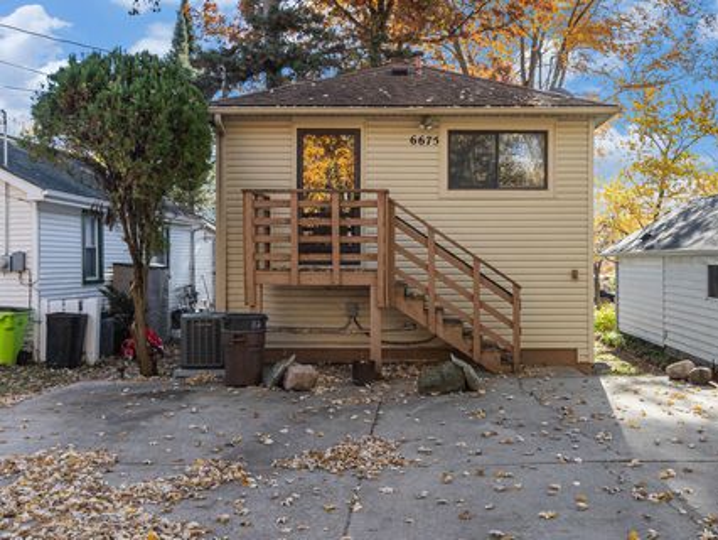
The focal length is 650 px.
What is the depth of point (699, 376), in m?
9.05
